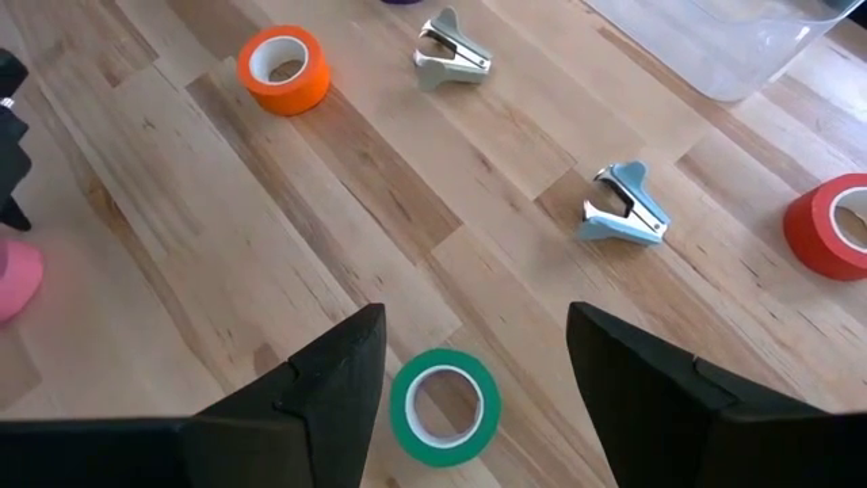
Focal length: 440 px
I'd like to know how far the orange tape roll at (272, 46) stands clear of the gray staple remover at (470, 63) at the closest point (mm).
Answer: 64 mm
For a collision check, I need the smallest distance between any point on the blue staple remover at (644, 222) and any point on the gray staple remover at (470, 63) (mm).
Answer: 110 mm
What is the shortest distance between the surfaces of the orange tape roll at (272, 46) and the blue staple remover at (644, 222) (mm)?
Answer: 199 mm
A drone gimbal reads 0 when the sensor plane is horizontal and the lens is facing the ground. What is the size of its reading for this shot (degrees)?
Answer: 18 degrees
